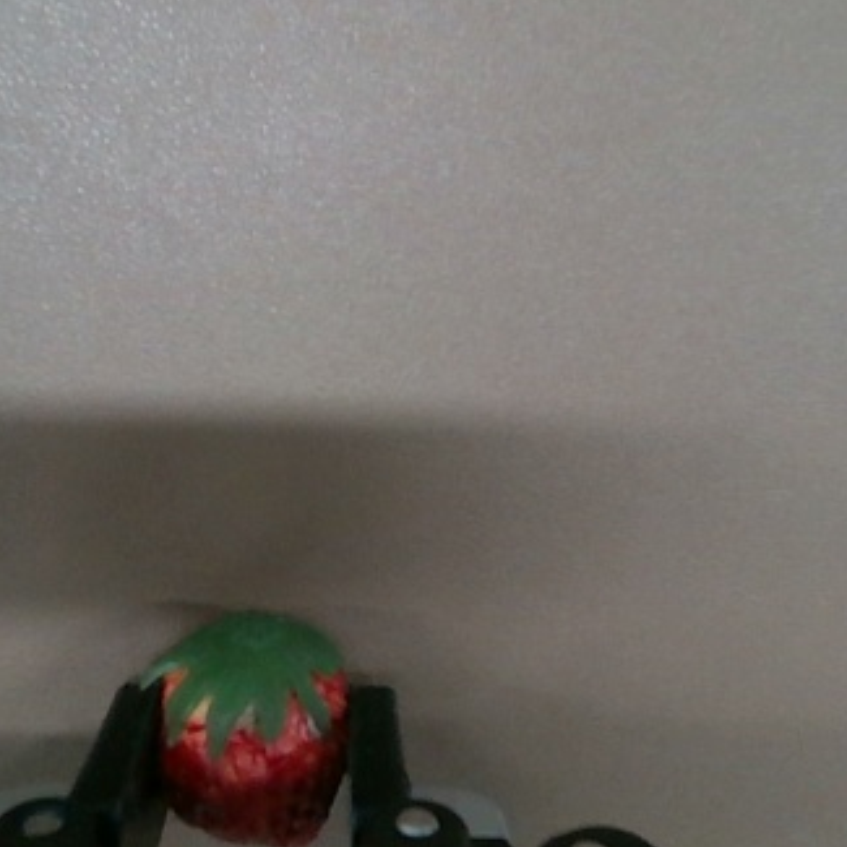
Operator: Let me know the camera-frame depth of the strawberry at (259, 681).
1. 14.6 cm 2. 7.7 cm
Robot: 1
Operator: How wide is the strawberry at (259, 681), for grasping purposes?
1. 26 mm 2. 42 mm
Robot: 1
